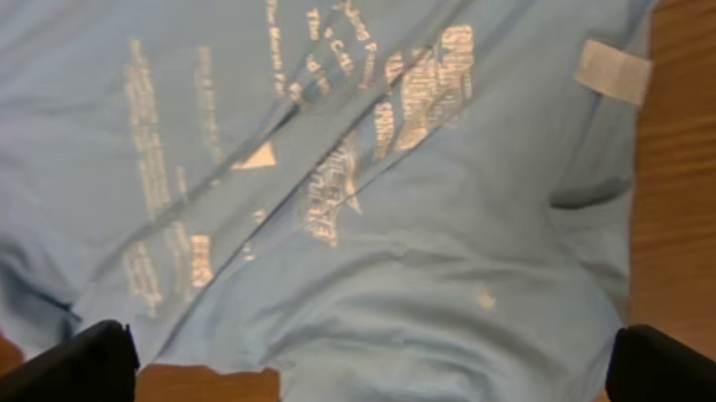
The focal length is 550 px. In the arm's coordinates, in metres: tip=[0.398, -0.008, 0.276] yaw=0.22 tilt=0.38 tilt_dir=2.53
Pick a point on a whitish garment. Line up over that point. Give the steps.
Whitish garment: at (251, 118)
Where the gripper would land: (485, 145)
Offset right in the picture: about -0.173 m
Offset up in the picture: about 0.013 m
Picture right, in the arm's axes = (cos(yaw), sin(yaw)) = (cos(0.22), sin(0.22)) = (0.976, 0.218)
Picture up, in the arm's axes = (-sin(yaw), cos(yaw)) = (-0.218, 0.976)
Move = offset right * picture right + offset up * picture up = -0.173 * (0.976, 0.218) + 0.013 * (-0.218, 0.976) = (-0.172, -0.025) m
Goal = tip + move = (0.398, -0.008) + (-0.172, -0.025) = (0.226, -0.033) m
Length of the move = sqrt((-0.172)^2 + (-0.025)^2) = 0.174 m
Lined up before moving (within 0.02 m)? 0.174 >= 0.02, so no
